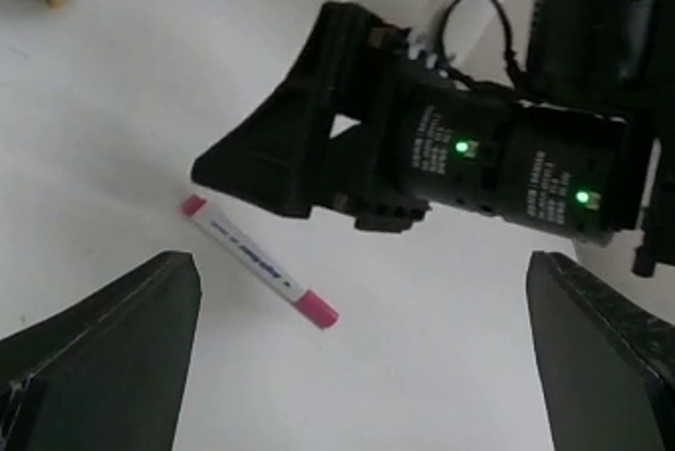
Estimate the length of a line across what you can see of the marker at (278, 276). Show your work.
Physical span ≈ 12.0 cm
Edges: (188, 201), (334, 323)
Apparent span = √((334 - 188)² + (323 - 201)²) = 190 px
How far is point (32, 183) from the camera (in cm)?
36.8
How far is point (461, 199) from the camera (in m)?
0.355
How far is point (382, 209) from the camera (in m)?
0.380
